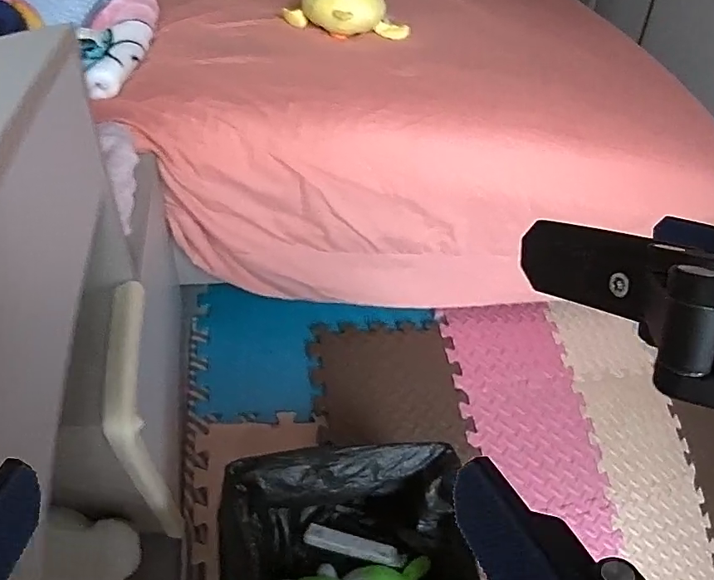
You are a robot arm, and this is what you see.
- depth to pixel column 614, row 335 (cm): 118.6
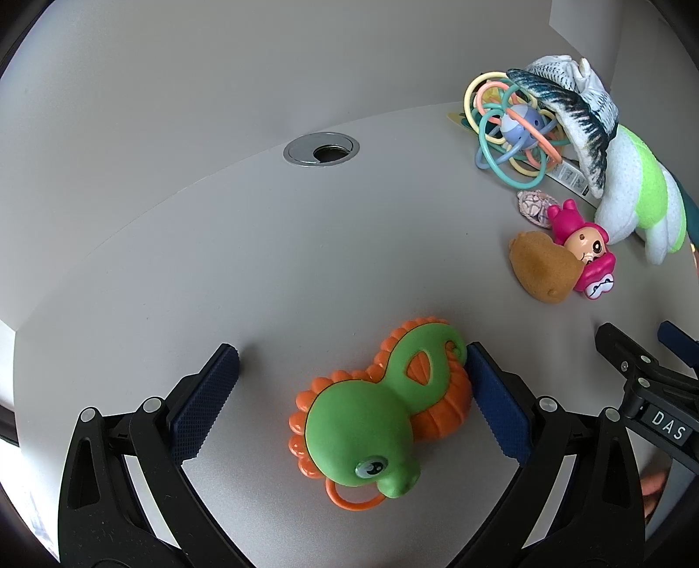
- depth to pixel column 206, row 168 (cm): 20.3
